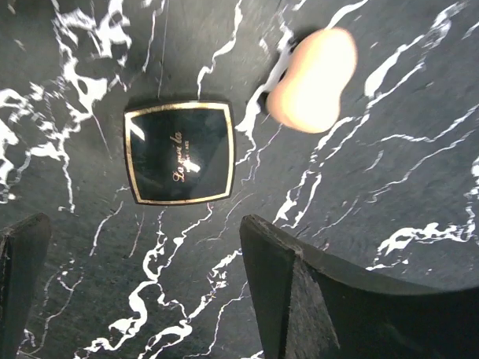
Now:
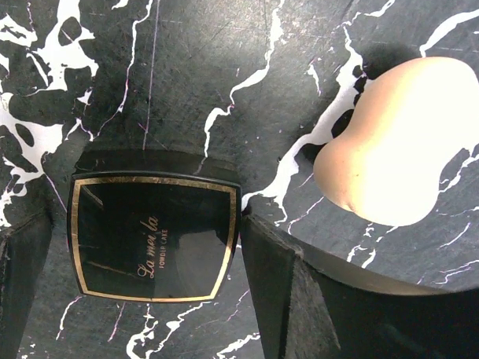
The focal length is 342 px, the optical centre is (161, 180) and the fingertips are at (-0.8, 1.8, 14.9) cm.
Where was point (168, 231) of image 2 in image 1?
[189, 141]
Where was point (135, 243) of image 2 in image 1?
[169, 154]
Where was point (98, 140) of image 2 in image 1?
[130, 90]
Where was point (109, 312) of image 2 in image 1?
[131, 229]
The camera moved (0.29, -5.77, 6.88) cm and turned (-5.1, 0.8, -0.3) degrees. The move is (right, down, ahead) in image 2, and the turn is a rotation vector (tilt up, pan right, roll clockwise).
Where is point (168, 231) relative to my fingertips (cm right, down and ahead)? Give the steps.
In image 1: (189, 141)
Lens distortion: small
Without the rotation = (189, 141) rotated by (5.1, -0.8, 0.3) degrees = (185, 110)
Parallax in y = 110 − 231 = -121 px
Pixels from centre = 110 − 180 = -70 px
Depth = (focal length × move down − pixels from centre × move ahead) ÷ parallax = (342 × (-5.77) − (-70) × 6.88) ÷ (-121) = (-1973.34 − (-481.6)) ÷ (-121) = -1491.74 ÷ (-121) = 12.3 cm
Right of the camera = (x − centre x) × depth ÷ focal length = (168 − 161) × 12.3 ÷ 342 = 0.3 cm
Down from the camera = (y − centre y) × depth ÷ focal length = (231 − 180) × 12.3 ÷ 342 = 1.8 cm
Offset = (right, down, depth) − fingertips = (0.3, 1.8, 12.3) − (-0.8, 1.8, 14.9) = (1.1, 0.0, -2.6) cm
Would closing now pinch that exact spot? no
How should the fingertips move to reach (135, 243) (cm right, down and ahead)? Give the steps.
In image 1: (169, 154)
Lens distortion: small
Without the rotation = (169, 154) rotated by (5.1, -0.8, 0.3) degrees = (164, 123)
Parallax in y = 123 − 243 = -120 px
Pixels from centre = 123 − 180 = -57 px
Depth = (focal length × move down − pixels from centre × move ahead) ÷ parallax = (342 × (-5.77) − (-57) × 6.88) ÷ (-120) = (-1973.34 − (-392.16)) ÷ (-120) = -1581.18 ÷ (-120) = 13.2 cm
Right of the camera = (x − centre x) × depth ÷ focal length = (135 − 161) × 13.2 ÷ 342 = -1.0 cm
Down from the camera = (y − centre y) × depth ÷ focal length = (243 − 180) × 13.2 ÷ 342 = 2.4 cm
Offset = (right, down, depth) − fingertips = (-1.0, 2.4, 13.2) − (-0.8, 1.8, 14.9) = (-0.2, 0.6, -1.7) cm
Would closing now pinch that exact spot? yes
